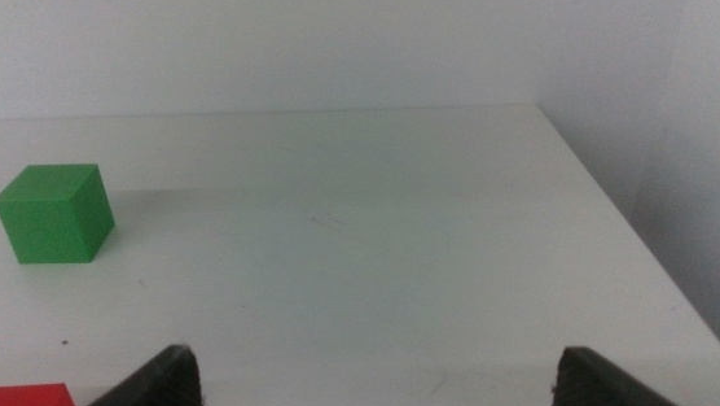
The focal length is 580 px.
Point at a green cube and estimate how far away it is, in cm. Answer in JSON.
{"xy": [53, 204], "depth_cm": 38.4}
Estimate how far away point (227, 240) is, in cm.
42.0
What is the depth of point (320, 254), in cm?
40.6
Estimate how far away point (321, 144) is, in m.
0.545
